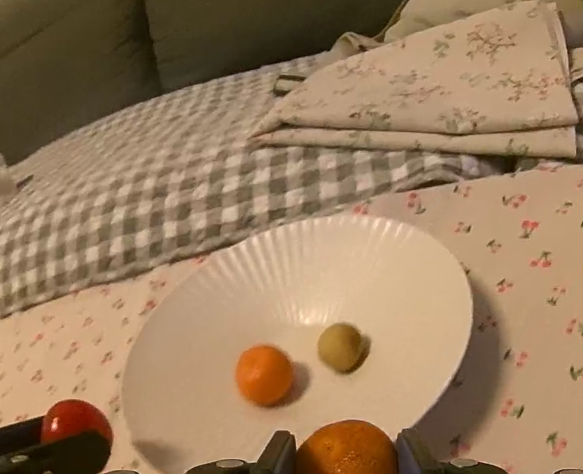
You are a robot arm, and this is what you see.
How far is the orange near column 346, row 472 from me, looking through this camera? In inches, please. About 4.5 inches.
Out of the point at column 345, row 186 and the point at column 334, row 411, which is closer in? The point at column 334, row 411.
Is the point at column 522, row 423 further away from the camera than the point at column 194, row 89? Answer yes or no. No.
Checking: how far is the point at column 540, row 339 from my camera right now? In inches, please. About 9.9 inches.
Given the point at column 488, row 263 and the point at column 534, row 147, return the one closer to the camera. The point at column 488, row 263.
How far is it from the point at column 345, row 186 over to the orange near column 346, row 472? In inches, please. About 12.8 inches.
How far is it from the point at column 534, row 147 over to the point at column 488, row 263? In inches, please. About 4.9 inches.
